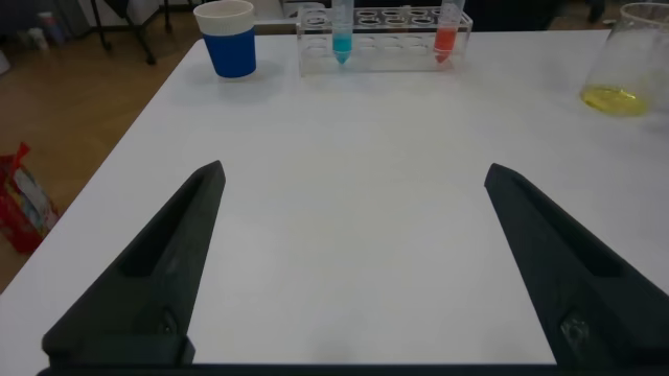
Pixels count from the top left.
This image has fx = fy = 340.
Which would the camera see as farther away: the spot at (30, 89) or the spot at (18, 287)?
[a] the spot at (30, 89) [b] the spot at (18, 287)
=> a
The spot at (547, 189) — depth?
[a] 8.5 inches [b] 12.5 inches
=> b
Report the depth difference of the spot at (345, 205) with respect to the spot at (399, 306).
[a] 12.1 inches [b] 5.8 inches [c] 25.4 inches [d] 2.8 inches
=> d
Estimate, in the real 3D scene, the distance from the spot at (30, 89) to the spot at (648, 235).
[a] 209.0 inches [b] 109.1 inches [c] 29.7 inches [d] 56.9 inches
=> b
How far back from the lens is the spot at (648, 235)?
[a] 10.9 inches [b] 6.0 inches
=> a
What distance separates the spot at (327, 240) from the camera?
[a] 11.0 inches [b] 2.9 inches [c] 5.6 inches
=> a
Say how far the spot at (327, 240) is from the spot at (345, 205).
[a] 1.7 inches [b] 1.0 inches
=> a
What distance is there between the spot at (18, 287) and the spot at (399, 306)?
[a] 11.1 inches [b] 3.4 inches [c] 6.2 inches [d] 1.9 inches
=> a
